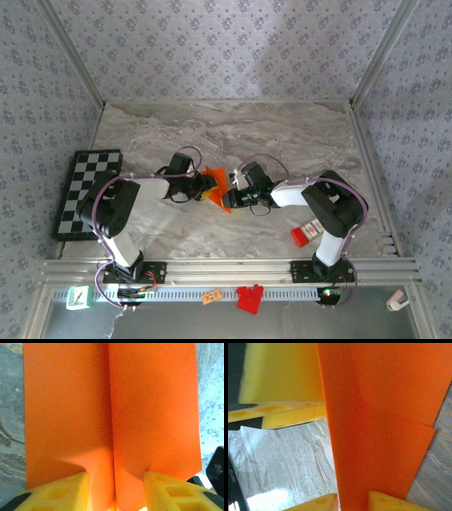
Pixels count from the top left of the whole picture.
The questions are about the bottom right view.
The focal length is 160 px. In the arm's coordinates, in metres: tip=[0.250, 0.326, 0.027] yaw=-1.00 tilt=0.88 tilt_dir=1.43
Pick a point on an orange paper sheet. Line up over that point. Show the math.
Orange paper sheet: pixel (384, 423)
Where the gripper would land: (354, 499)
Offset right in the image ≈ 0.021 m
Offset up in the image ≈ 0.042 m
Image right, in the arm's axes = (cos(yaw), sin(yaw)) = (cos(-1.00), sin(-1.00)) = (0.540, -0.841)
Image up, in the arm's axes = (-sin(yaw), cos(yaw)) = (0.841, 0.540)
Move = offset right × image right + offset up × image up = 0.021 × (0.540, -0.841) + 0.042 × (0.841, 0.540) = (0.047, 0.005) m
Goal = tip + move = (0.250, 0.326) + (0.047, 0.005) = (0.297, 0.331) m
Distance to move = √(0.047² + 0.005²) = 0.047 m
Lined up before moving (within 0.02 m)? 0.047 ≥ 0.02, so no
